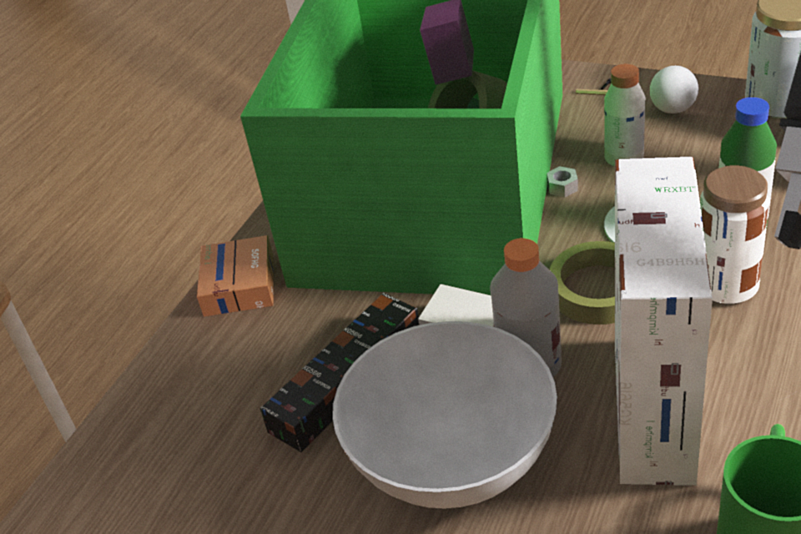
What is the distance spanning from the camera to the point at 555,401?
87.7 centimetres

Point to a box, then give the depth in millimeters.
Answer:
(235, 276), 1123 millimeters

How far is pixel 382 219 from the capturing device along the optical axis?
105.1cm

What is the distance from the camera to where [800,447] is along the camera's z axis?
78.9 centimetres

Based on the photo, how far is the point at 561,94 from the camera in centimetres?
134.8

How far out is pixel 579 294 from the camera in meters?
1.077

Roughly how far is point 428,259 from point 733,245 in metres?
0.295

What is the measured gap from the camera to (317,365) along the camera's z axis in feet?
3.279

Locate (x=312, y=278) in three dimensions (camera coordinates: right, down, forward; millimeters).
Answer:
(-93, 12, 1127)

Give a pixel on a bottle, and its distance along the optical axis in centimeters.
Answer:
(528,301), 92.9 centimeters

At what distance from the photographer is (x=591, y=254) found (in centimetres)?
109.6

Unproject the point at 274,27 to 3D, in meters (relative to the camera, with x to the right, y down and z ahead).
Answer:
(-0.393, -0.744, 3.306)

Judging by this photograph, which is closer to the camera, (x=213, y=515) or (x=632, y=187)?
(x=632, y=187)

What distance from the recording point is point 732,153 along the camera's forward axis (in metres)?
1.046

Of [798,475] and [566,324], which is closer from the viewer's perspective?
[798,475]

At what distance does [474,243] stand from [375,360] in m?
0.170

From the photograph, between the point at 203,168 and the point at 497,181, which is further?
the point at 203,168

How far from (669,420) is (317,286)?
17.10 inches

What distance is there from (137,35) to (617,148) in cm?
250.8
